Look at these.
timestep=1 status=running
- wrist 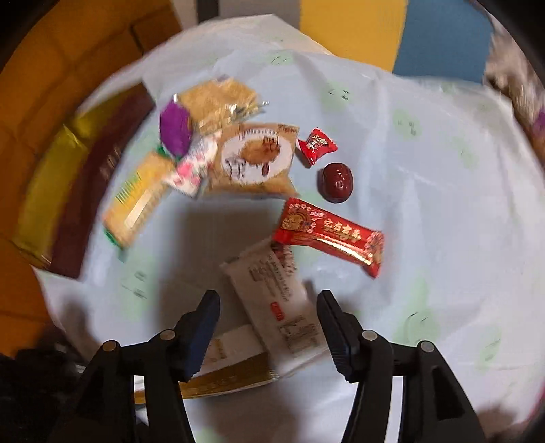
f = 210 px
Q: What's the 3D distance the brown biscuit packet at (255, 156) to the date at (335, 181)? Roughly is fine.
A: Estimated: 6 centimetres.
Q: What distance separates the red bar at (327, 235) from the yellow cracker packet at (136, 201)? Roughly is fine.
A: It's about 15 centimetres.
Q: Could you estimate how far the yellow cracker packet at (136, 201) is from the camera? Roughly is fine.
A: I'd estimate 15 centimetres.
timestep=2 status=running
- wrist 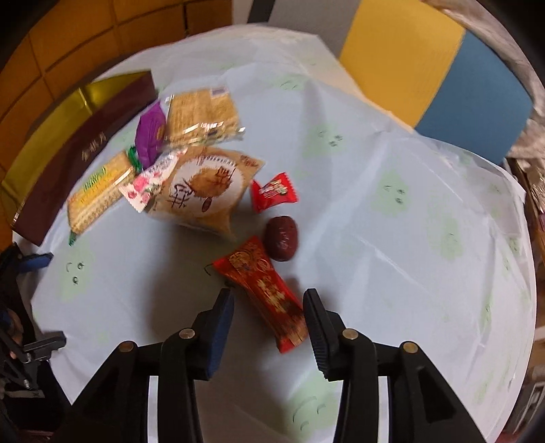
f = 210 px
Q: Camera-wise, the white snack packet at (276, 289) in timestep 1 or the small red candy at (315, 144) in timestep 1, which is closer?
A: The white snack packet sits closer.
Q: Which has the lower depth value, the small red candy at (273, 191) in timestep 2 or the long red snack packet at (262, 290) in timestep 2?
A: It's the long red snack packet.
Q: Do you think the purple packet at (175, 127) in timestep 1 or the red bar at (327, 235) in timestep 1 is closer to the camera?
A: The red bar is in front.
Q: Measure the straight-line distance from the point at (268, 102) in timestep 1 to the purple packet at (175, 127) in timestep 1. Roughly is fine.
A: About 11 centimetres, straight-line.
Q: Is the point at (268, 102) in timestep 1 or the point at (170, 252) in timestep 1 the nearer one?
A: The point at (170, 252) in timestep 1.
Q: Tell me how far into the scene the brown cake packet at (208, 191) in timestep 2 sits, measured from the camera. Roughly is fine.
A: About 15 centimetres.
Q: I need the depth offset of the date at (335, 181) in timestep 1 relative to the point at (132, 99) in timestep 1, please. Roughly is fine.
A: Around -4 centimetres, I think.
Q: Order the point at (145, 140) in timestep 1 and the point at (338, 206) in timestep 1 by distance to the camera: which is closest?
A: The point at (338, 206) in timestep 1, by the look of it.
